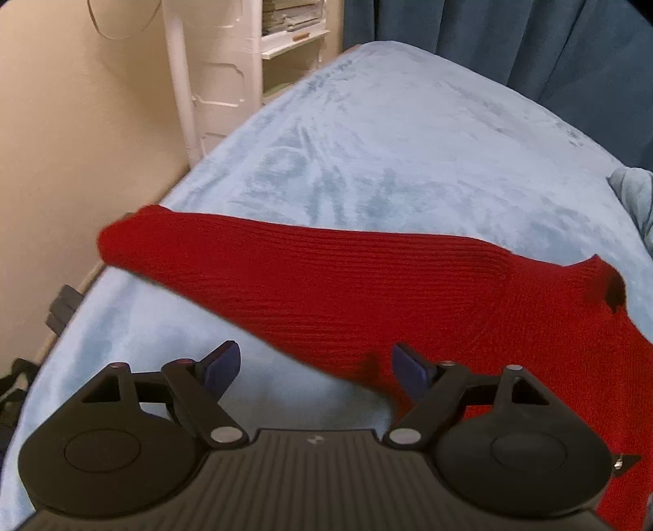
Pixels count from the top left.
Operator: Let me know the depth of the bed at [388, 143]. In cm, please.
Robot: 38.2
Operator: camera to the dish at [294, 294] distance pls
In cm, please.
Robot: Not in this picture
